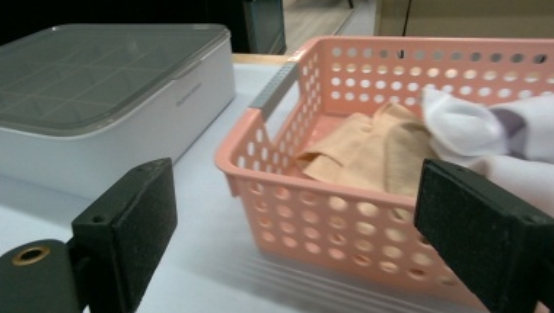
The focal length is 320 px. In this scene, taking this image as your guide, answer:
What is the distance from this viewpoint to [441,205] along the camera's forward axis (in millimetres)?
87

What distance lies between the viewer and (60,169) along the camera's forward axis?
0.262 m

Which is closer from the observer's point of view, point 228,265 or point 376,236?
point 376,236

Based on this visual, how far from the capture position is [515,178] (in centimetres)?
17.0

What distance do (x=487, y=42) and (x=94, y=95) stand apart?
37.5 centimetres

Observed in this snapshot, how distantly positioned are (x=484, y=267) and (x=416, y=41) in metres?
0.260

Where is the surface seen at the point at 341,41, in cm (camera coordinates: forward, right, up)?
(30.9, 6.3, 11.2)

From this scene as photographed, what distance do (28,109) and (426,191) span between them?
0.375 metres

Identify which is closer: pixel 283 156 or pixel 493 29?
pixel 283 156

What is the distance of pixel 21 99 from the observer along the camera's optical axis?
0.337 m

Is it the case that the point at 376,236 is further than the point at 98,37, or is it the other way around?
the point at 98,37

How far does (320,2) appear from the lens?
333.5 cm

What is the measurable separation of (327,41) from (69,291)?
1.009ft

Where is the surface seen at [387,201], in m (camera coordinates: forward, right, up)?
(0.143, 0.049, -0.020)

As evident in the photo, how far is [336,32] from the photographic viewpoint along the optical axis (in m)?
2.539

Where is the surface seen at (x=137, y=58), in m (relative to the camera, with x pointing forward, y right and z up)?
(0.393, -0.175, 0.123)

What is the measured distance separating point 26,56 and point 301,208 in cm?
47.2

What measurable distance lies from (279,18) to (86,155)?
205.8 cm

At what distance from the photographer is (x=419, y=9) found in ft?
4.383

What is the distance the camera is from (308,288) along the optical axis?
0.648ft

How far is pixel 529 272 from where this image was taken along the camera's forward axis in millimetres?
65

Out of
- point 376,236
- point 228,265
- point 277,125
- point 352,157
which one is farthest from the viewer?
point 277,125

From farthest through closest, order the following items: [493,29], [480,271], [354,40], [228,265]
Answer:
[493,29] > [354,40] > [228,265] > [480,271]
